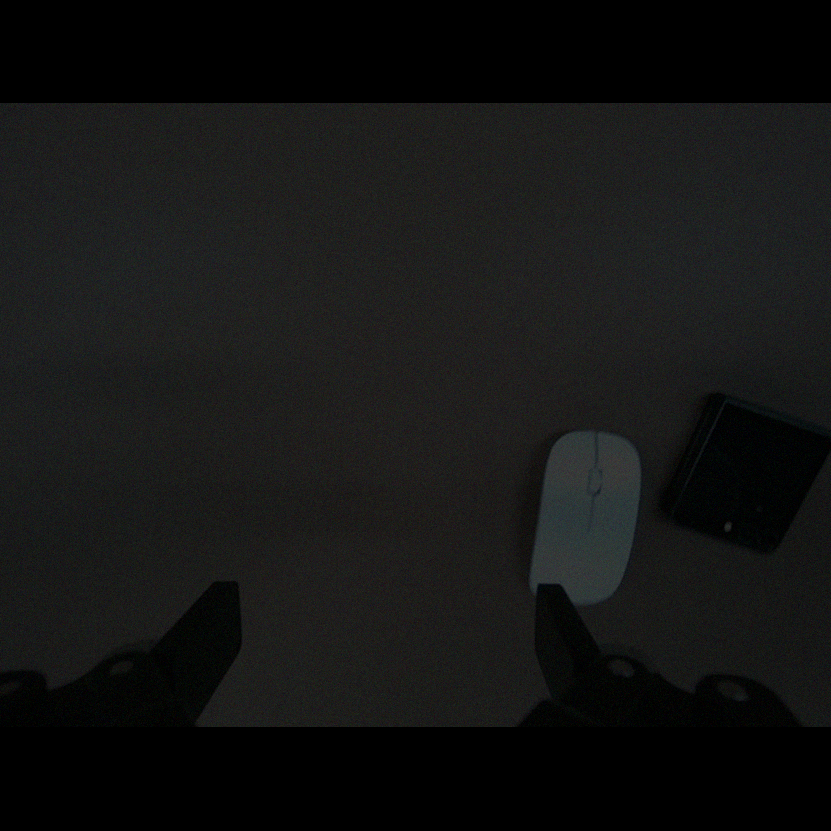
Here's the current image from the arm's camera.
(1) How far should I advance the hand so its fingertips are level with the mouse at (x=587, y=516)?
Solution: 12.7 centimetres
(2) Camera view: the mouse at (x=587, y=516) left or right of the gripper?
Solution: right
